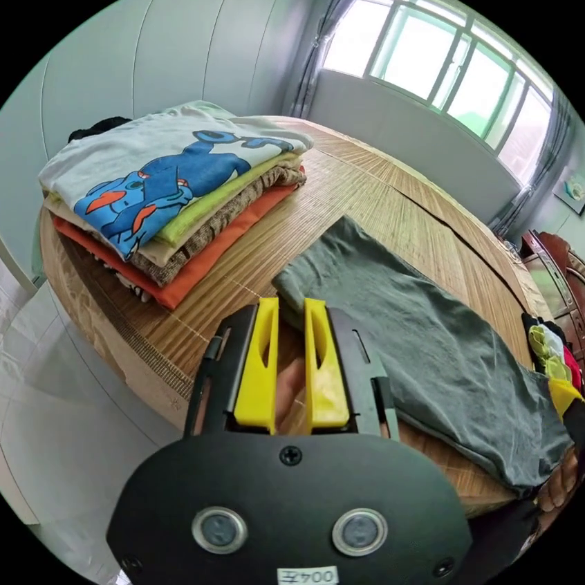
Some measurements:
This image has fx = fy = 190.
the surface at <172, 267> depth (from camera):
17cm
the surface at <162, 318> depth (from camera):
18cm
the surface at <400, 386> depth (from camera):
18cm
